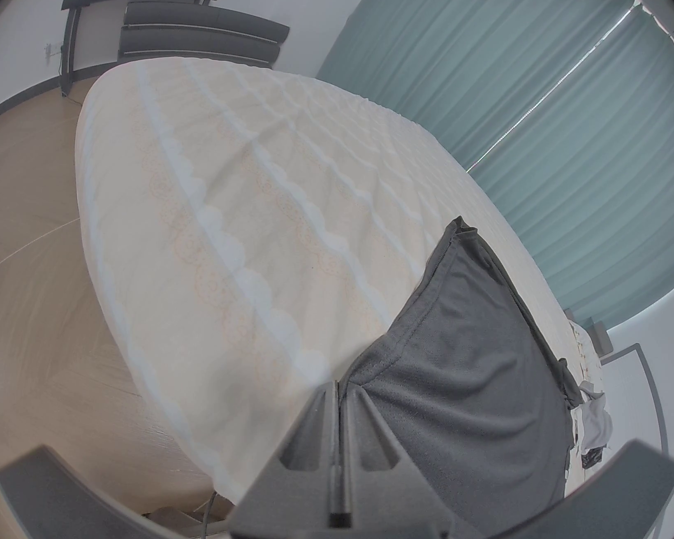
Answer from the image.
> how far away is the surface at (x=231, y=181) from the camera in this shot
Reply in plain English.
Measured from the camera, the surface at (x=231, y=181) is 5.8in away.
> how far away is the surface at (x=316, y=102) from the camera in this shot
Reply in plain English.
Measured from the camera, the surface at (x=316, y=102) is 13.9in away.
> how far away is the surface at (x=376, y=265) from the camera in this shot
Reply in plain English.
Measured from the camera, the surface at (x=376, y=265) is 7.2in away.
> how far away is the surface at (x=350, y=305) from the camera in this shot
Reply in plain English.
Measured from the camera, the surface at (x=350, y=305) is 5.7in away.
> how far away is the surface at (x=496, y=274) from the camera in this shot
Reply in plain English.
Measured from the camera, the surface at (x=496, y=274) is 12.5in away.
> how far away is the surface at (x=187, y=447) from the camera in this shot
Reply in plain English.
Measured from the camera, the surface at (x=187, y=447) is 2.9in away.
